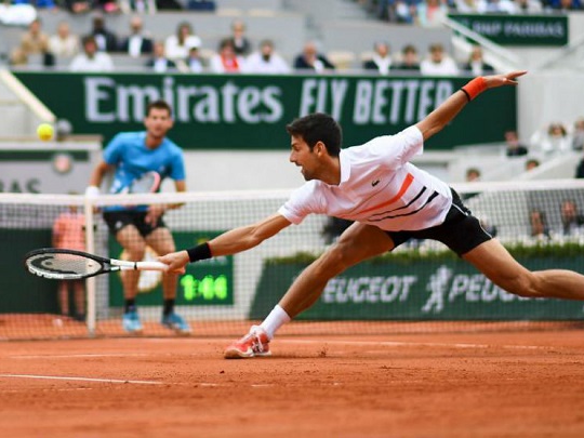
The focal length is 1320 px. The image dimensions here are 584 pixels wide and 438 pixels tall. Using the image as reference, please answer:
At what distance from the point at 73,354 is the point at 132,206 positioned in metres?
3.08

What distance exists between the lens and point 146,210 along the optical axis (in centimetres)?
1389

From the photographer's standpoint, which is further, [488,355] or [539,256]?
[539,256]

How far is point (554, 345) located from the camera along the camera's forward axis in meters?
11.6

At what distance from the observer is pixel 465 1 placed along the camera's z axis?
2965 centimetres

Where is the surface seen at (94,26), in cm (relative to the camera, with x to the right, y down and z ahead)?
(-351, -342, 2362)

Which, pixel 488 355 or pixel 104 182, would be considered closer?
pixel 488 355

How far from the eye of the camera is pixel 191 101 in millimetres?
22226

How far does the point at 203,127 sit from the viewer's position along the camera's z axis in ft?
74.0

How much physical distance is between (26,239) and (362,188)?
8.38 metres

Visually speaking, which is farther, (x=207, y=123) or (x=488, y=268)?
(x=207, y=123)

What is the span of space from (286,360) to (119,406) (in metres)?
3.14

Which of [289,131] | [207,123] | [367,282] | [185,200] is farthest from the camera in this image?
[207,123]

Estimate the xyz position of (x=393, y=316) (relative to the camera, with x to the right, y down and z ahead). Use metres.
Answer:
(1.23, 1.18, 16.06)

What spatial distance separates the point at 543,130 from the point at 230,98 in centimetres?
584

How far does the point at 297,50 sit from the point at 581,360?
1753 cm

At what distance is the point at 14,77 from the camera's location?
2136 centimetres

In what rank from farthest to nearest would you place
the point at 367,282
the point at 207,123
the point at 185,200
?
the point at 207,123, the point at 367,282, the point at 185,200

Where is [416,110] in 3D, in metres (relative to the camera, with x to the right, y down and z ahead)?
(2.19, -1.90, 23.18)

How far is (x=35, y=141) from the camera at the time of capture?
18.6 meters

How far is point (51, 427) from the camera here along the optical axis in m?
5.60

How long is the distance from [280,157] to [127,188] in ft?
29.6

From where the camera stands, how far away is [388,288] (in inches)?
640
